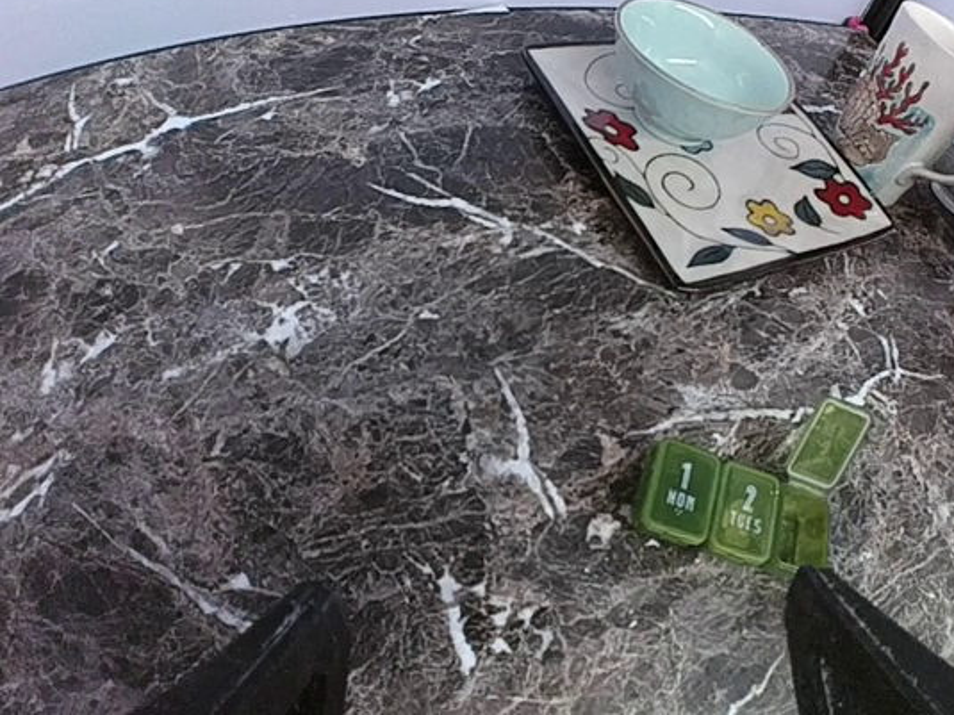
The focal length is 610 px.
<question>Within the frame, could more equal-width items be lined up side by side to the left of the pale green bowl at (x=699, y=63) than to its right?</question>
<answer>yes</answer>
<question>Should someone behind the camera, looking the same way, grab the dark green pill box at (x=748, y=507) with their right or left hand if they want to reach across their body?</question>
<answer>left</answer>
